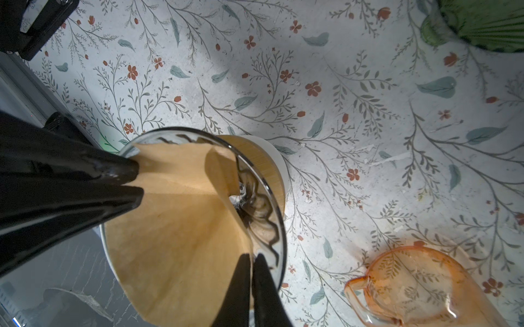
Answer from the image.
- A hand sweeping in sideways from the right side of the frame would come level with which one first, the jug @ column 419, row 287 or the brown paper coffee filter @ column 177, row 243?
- The jug
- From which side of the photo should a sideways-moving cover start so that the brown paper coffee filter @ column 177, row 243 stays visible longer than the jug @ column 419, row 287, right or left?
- Right
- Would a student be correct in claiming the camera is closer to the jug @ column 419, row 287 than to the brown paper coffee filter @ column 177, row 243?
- No
